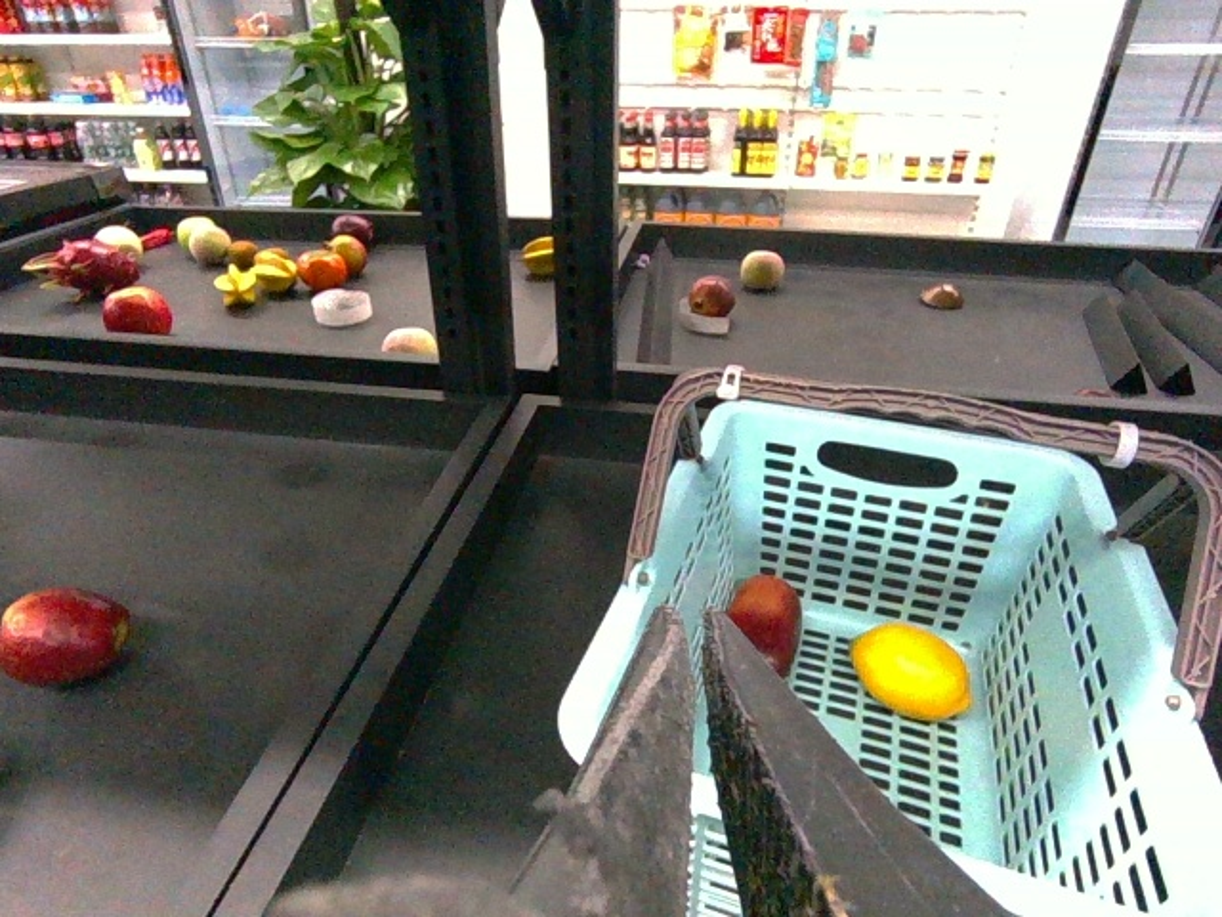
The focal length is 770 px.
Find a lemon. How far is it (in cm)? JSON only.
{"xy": [909, 669], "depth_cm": 57.3}
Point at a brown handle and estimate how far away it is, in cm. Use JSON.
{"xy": [1159, 449], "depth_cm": 36.3}
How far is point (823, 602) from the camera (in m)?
0.68
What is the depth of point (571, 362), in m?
0.91
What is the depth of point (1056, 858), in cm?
41.9
